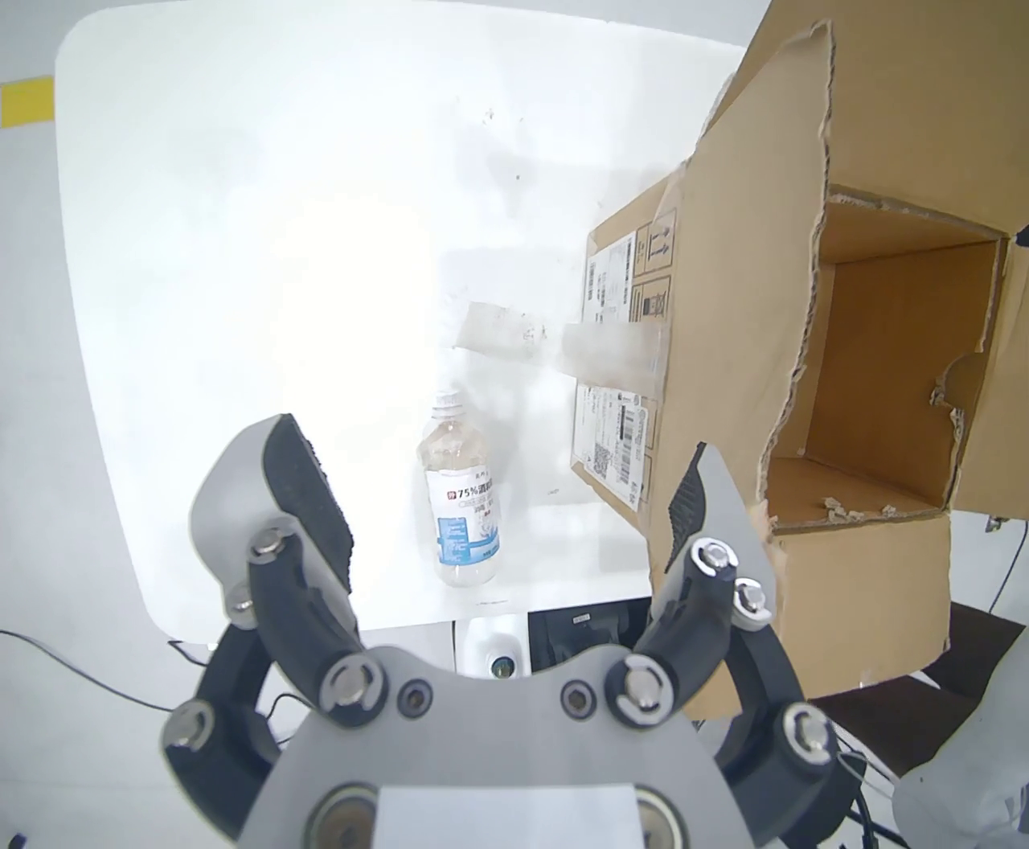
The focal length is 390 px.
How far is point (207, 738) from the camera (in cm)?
6.3
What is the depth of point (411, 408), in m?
0.37
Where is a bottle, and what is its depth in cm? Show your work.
Pixel: (455, 461)
Opposite edges: (443, 391), (474, 584)
Size in pixels = sqrt((474 - 443)**2 + (584 - 391)**2) = 195 px
Physical size ~ 17.9 cm
Depth = focal length * physical size / size in pixels = 390 * 17.9 / 195 = 35.8 cm
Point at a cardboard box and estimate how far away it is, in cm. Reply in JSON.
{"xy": [848, 305], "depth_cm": 39.9}
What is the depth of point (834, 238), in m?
0.31
